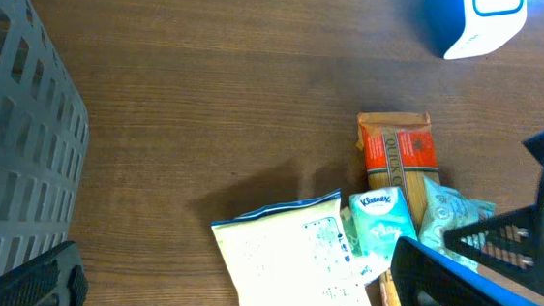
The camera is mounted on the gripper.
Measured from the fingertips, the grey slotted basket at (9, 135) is 6.8 in away.
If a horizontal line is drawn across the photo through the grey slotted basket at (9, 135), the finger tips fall below it.
